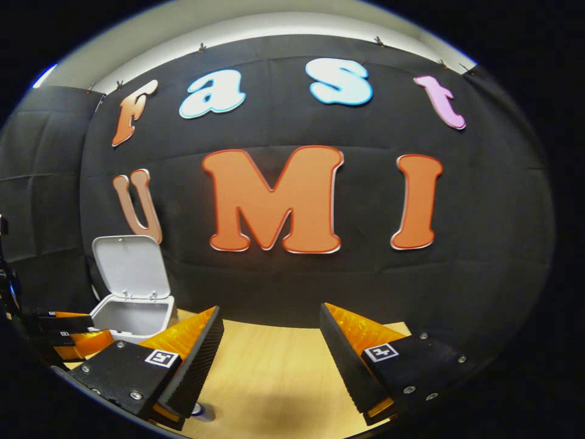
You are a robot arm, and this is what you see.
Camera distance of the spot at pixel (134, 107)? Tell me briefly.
About 46.7 cm from the camera.
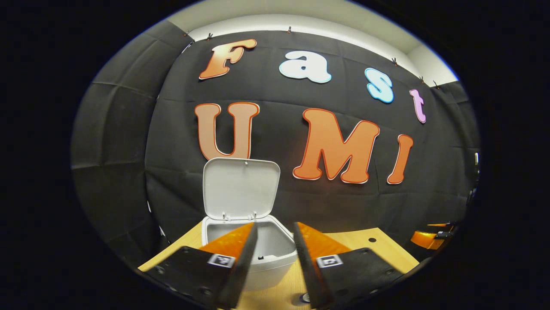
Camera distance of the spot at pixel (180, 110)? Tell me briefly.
About 55.8 cm from the camera.
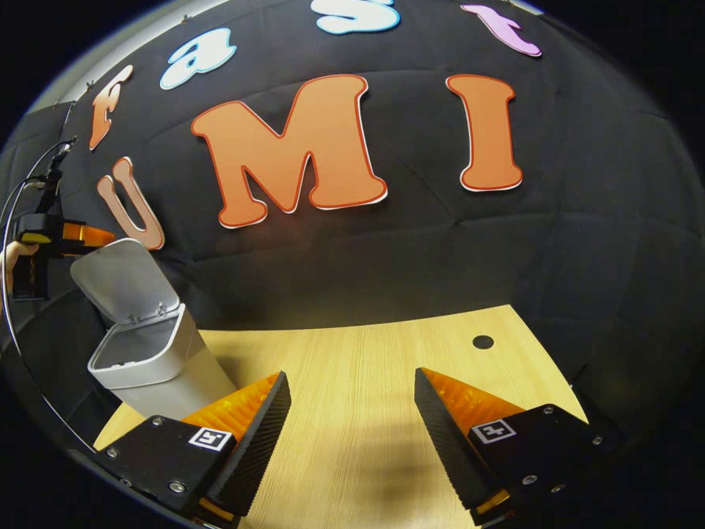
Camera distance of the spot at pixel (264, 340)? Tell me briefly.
About 67.6 cm from the camera.
